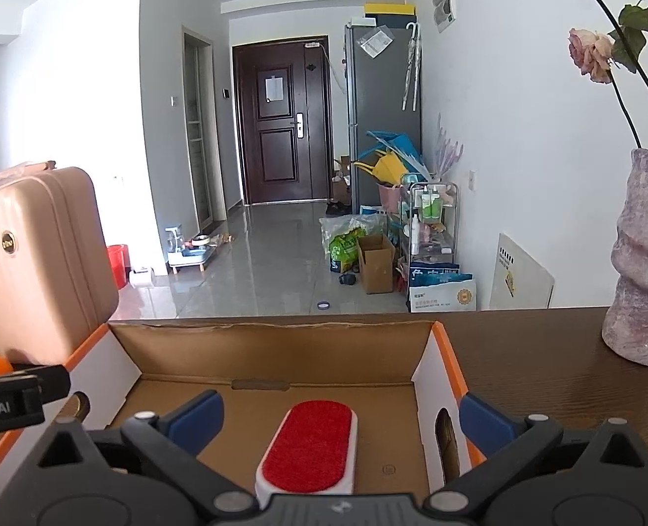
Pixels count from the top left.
I need to know: is the spot at pixel (135,137) nearer the camera than the spot at pixel (301,147) is? Write 1 for yes and 0 for no. 1
In the actual world, the spot at pixel (586,400) is how far from the spot at pixel (624,354), in m? Roughly is fine. ~0.1 m
Could you estimate how far the spot at pixel (586,400) is from the camera, in m? Roughly is fine. ~0.3 m
